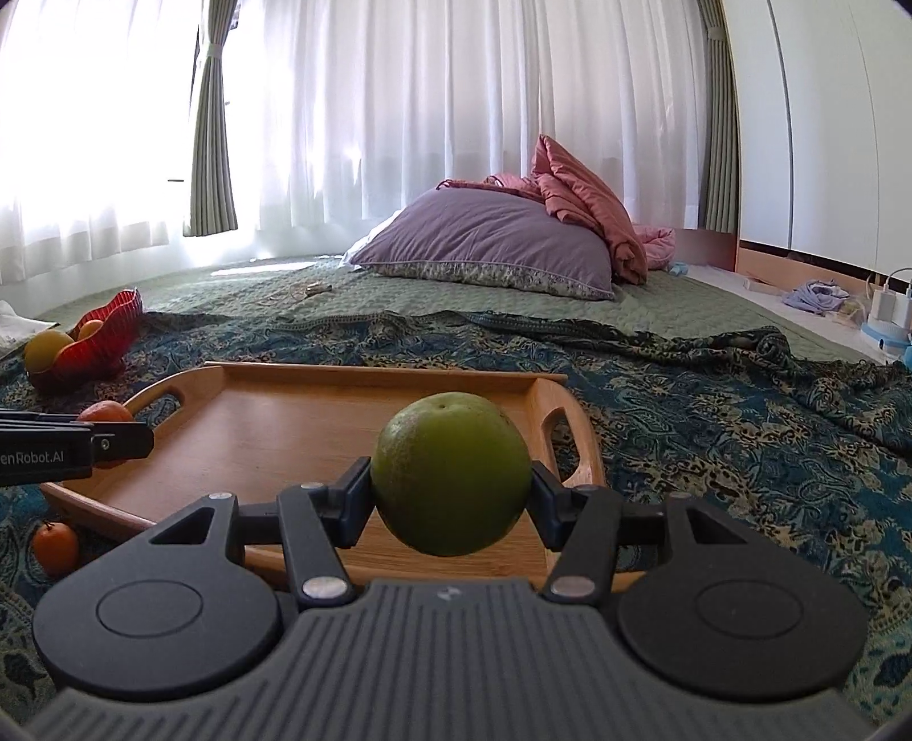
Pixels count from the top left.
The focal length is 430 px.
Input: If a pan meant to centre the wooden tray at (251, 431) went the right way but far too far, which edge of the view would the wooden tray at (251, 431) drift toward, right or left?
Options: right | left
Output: right
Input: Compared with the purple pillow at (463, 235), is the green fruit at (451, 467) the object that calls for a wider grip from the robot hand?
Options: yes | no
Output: no
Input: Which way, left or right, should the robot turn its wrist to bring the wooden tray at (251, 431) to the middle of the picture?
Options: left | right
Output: left
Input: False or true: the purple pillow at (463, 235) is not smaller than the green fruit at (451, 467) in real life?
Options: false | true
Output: true
